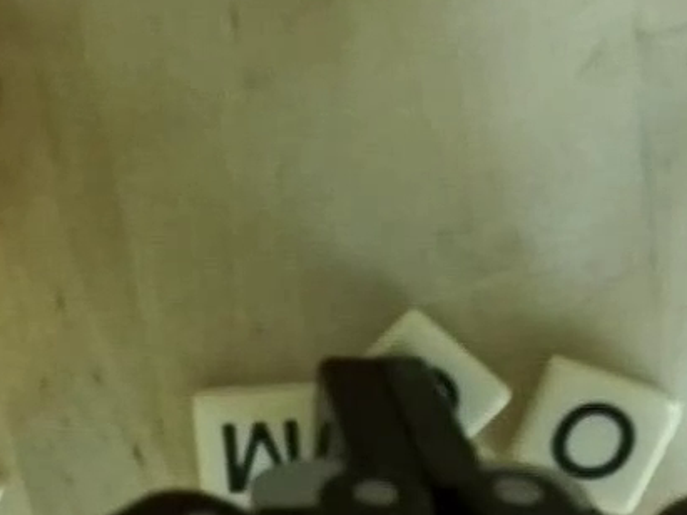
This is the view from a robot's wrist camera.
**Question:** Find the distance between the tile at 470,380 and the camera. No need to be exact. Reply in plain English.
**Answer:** About 7 inches.

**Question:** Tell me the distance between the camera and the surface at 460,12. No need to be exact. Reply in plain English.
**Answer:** Close to 6 inches.

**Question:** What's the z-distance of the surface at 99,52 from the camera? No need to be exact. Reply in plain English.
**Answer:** I'd say 6 inches.

